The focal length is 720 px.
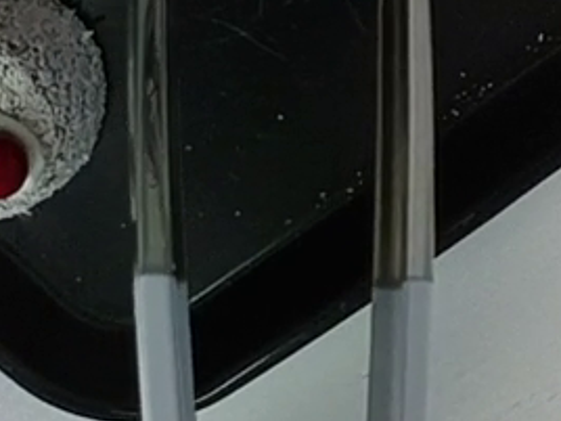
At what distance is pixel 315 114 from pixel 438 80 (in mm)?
33

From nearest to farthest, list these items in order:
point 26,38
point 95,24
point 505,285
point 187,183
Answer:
point 26,38, point 95,24, point 187,183, point 505,285

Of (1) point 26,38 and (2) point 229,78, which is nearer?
(1) point 26,38

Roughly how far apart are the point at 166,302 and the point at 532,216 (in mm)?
149

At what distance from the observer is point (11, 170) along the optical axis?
13.3 centimetres

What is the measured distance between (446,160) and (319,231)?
0.038 m

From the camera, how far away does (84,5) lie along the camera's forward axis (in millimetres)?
156

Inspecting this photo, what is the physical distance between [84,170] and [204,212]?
0.033m

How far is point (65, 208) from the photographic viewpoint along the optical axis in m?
0.179

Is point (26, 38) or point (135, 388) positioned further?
point (135, 388)

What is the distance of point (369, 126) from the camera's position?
181 millimetres

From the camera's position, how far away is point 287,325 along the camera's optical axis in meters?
0.182

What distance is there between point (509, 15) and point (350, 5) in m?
0.042

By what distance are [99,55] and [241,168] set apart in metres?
0.046

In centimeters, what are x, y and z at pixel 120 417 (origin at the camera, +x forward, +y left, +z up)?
(18.5, 4.3, -5.6)

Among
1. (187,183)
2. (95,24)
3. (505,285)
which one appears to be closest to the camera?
(95,24)

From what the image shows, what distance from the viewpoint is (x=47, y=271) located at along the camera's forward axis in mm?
187

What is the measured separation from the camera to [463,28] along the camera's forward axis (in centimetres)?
17.3

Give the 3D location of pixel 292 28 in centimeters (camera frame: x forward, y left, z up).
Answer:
(16.7, -0.3, 4.3)

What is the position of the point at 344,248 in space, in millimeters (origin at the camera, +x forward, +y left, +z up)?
(185, -16, -10)

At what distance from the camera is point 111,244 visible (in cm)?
18.6

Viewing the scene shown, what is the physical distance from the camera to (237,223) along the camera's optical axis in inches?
7.44
